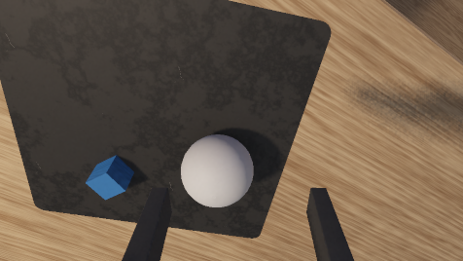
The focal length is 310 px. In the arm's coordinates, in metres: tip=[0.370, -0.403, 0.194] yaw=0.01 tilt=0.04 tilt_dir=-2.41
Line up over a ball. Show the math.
Ball: pixel (217, 170)
Going straight down, the gripper lands at: (247, 47)
Error right in the picture ~ -0.025 m
Error up in the picture ~ -0.092 m
Picture right, in the arm's axes = (cos(yaw), sin(yaw)) = (cos(0.01), sin(0.01)) = (1.000, 0.010)
Picture up, in the arm's axes = (-sin(yaw), cos(yaw)) = (-0.010, 1.000)
Move = error right * picture right + error up * picture up = -0.025 * (1.000, 0.010) + (-0.092) * (-0.010, 1.000) = (-0.024, -0.092) m
New position = tip + move = (0.370, -0.403) + (-0.024, -0.092) = (0.346, -0.495) m
Distance to move = sqrt((-0.024)**2 + (-0.092)**2) = 0.095 m
Already lined up (within 0.02 m)? 0.095 >= 0.02, so no
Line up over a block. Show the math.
Block: pixel (110, 177)
Going straight down, the gripper lands at: (247, 47)
Error right in the picture ~ -0.142 m
Error up in the picture ~ -0.136 m
Picture right, in the arm's axes = (cos(yaw), sin(yaw)) = (cos(0.01), sin(0.01)) = (1.000, 0.010)
Picture up, in the arm's axes = (-sin(yaw), cos(yaw)) = (-0.010, 1.000)
Move = error right * picture right + error up * picture up = -0.142 * (1.000, 0.010) + (-0.136) * (-0.010, 1.000) = (-0.141, -0.137) m
New position = tip + move = (0.370, -0.403) + (-0.141, -0.137) = (0.229, -0.540) m
Distance to move = sqrt((-0.141)**2 + (-0.137)**2) = 0.197 m
Already lined up (within 0.02 m)? 0.197 >= 0.02, so no
